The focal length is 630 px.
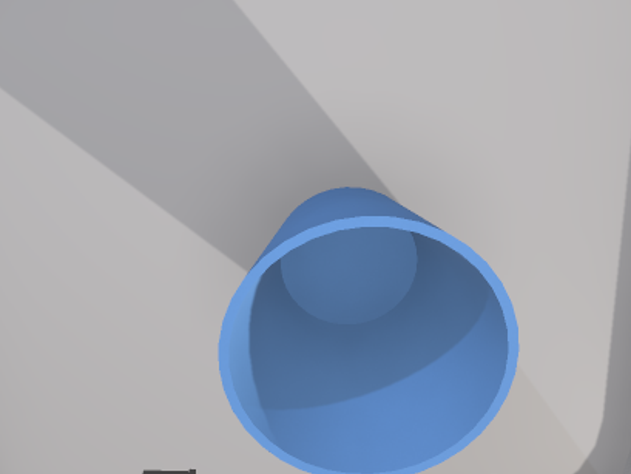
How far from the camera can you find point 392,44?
22.6 centimetres

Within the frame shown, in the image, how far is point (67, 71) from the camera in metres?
0.226

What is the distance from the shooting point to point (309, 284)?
252mm

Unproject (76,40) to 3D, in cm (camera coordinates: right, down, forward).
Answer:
(-8.5, -7.0, 22.2)

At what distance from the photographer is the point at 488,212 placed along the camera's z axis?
24.8 cm

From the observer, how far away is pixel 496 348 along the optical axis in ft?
0.616

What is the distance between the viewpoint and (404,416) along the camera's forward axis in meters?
0.210

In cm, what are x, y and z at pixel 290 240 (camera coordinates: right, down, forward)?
(-0.7, 0.1, 16.8)

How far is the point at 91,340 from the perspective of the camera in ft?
0.859

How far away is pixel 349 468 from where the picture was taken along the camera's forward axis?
0.639ft

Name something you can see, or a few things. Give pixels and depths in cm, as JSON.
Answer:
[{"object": "cup", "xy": [366, 341], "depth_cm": 24.7}, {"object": "tray", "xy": [229, 87], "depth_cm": 22.9}]
